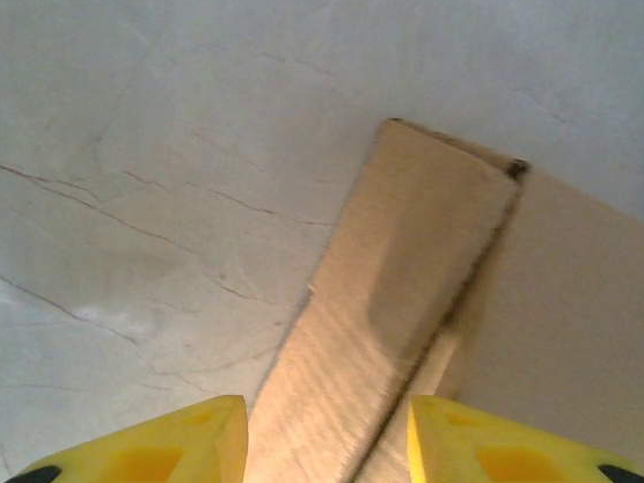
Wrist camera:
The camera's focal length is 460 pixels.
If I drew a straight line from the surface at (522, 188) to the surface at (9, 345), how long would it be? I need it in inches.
4.4 inches.

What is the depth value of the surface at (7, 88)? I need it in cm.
7.6 centimetres.

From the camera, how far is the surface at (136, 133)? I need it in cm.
8.8 centimetres.

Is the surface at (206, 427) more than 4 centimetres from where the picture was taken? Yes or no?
Yes.

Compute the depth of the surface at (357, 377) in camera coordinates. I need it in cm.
10.9 centimetres.

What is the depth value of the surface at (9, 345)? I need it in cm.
9.6 centimetres.

